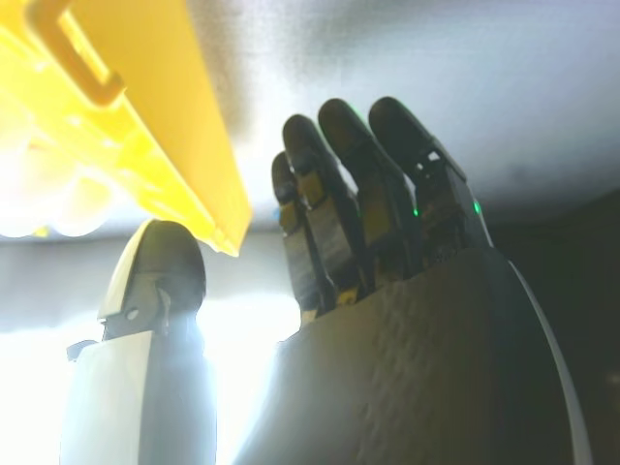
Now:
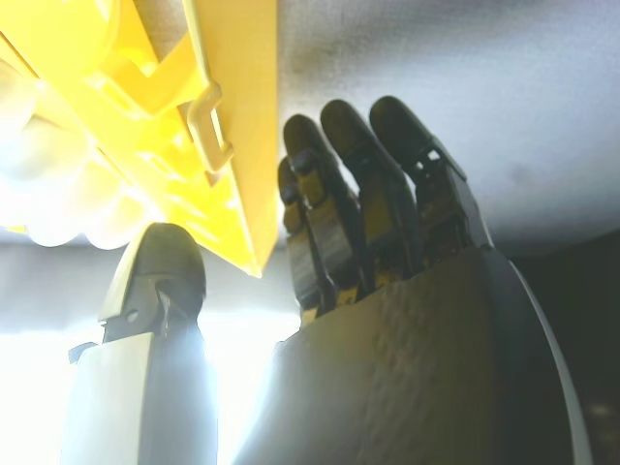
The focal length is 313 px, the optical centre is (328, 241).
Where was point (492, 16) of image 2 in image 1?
out of view
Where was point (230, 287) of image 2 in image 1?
[224, 274]
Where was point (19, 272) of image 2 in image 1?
[15, 270]
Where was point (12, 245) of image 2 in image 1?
[6, 244]
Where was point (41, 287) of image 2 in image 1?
[37, 284]
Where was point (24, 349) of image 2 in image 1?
[25, 346]
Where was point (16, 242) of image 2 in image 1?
[10, 241]
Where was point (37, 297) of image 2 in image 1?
[34, 294]
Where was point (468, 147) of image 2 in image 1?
[451, 102]
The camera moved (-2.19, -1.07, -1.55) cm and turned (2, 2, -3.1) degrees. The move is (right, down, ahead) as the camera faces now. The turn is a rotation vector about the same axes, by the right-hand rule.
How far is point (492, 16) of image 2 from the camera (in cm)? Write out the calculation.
Same point in image 1: out of view, so can't triangulate
Depth by eye ≈ 12.5 cm
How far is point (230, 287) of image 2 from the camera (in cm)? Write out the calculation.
Same point in image 1: (224, 274)
Lens distortion: small
Without the rotation = (224, 274) rotated by (-2, -2, 3.1) degrees = (209, 279)
Shift in x = 209 − 230 = -21 px
Pixels from centre = 209 − 328 = -119 px
Depth = (focal length × move right − pixels from centre × move ahead) / shift = (313 × (-2.19) − (-119) × (-1.55)) / (-21) = (-685.47 − 184.45) / (-21) = -869.92 / (-21) = 41.4 cm
